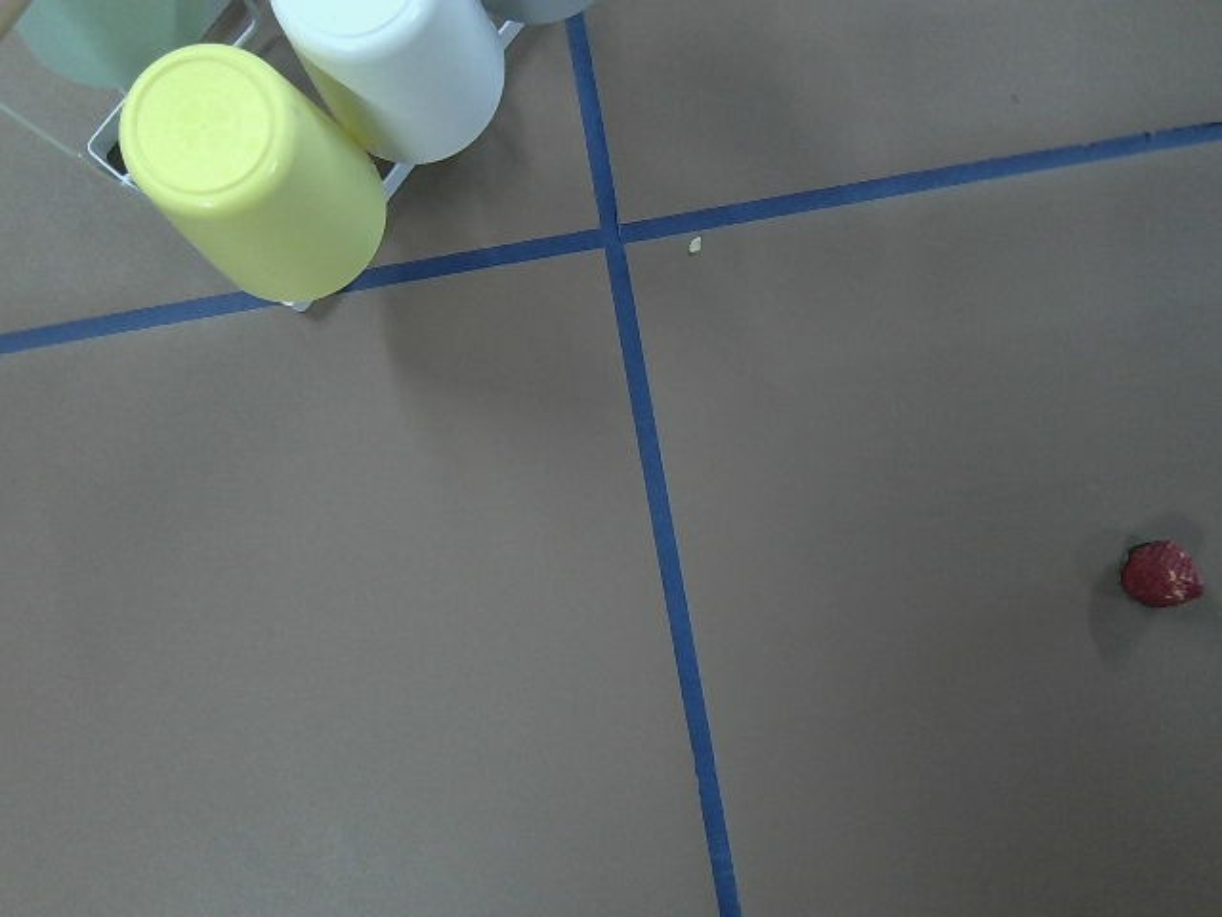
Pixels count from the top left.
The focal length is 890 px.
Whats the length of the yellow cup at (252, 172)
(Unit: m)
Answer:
0.097 meters
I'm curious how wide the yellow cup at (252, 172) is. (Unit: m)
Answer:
0.061 meters
